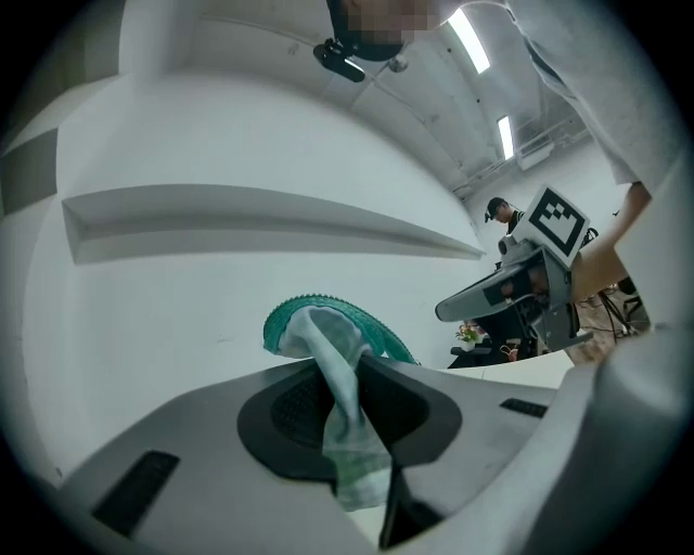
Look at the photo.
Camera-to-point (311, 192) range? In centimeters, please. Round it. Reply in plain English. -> I'd say 61cm.
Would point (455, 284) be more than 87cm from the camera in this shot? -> yes
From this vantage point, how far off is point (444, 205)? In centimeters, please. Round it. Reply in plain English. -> I'd say 204cm.
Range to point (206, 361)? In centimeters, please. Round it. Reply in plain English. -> 36cm or so.
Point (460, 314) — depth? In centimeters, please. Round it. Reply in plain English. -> 16cm or so.
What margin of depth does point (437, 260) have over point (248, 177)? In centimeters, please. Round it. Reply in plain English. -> My estimate is 109cm.
